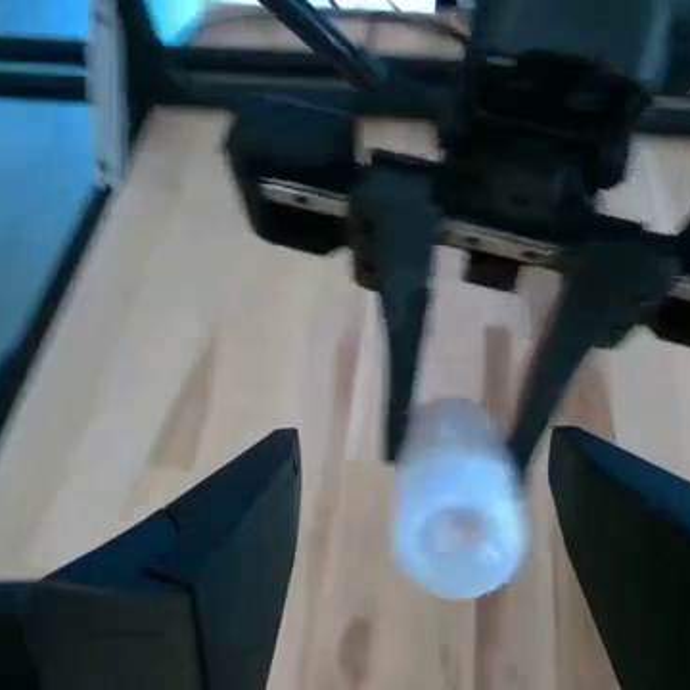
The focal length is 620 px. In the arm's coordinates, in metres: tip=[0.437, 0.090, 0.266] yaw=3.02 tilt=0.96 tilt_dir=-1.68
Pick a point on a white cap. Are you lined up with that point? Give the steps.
White cap: at (460, 529)
Spot straight below the gripper: (426, 539)
Offset right in the image ≈ 0.009 m
Offset up in the image ≈ 0.003 m
Image right, in the arm's axes = (cos(yaw), sin(yaw)) = (cos(3.02), sin(3.02)) = (-0.993, 0.121)
Image up, in the arm's axes = (-sin(yaw), cos(yaw)) = (-0.121, -0.993)
Move = offset right · image right + offset up · image up = 0.009 · (-0.993, 0.121) + 0.003 · (-0.121, -0.993) = (-0.009, -0.002) m
Goal = tip + move = (0.437, 0.090) + (-0.009, -0.002) = (0.428, 0.088) m
Length of the move = √((-0.009)² + (-0.002)²) = 0.009 m
Lined up (within 0.02 m)? 0.009 < 0.02, so yes
